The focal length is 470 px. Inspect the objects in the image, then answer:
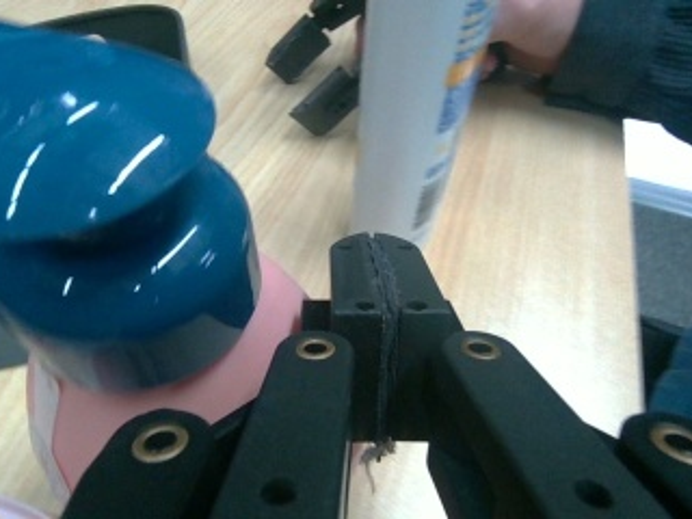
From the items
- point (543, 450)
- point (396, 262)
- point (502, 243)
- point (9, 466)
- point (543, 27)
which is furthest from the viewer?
point (543, 27)

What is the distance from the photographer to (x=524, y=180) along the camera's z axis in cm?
26.8

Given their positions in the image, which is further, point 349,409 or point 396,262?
point 396,262

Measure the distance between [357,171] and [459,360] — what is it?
0.13m

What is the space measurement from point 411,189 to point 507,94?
183 millimetres

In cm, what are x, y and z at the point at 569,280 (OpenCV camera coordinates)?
(10.5, 1.0, 22.5)

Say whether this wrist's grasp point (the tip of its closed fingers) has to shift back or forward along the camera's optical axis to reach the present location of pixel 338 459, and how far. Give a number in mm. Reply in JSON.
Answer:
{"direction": "back", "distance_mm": 61}

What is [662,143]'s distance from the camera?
1.11m

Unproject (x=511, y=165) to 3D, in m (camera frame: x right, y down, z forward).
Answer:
(0.095, -0.054, 0.275)

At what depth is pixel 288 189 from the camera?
254mm

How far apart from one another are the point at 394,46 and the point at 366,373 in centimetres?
10.2

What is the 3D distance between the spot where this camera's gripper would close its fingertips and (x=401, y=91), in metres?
0.07

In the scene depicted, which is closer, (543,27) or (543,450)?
(543,450)

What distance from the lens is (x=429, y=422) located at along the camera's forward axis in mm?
83

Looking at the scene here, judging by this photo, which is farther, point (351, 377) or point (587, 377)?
point (587, 377)

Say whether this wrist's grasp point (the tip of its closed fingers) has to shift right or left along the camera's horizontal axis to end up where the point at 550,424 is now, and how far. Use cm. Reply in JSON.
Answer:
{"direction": "right", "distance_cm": 2.0}

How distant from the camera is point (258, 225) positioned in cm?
23.6

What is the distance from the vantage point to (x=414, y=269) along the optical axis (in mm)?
97

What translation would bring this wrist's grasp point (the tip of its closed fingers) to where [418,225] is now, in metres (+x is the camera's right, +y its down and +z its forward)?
(0.026, -0.022, 0.089)

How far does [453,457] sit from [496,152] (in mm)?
239

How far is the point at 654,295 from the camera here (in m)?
0.98

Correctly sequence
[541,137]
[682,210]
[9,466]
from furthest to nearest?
[682,210] > [541,137] > [9,466]

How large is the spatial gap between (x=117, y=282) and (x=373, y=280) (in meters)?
0.05

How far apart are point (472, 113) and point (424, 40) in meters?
0.18

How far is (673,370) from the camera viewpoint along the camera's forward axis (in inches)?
9.94

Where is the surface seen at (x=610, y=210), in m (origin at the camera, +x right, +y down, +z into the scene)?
(0.141, -0.026, 0.256)

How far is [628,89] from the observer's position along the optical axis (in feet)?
0.91
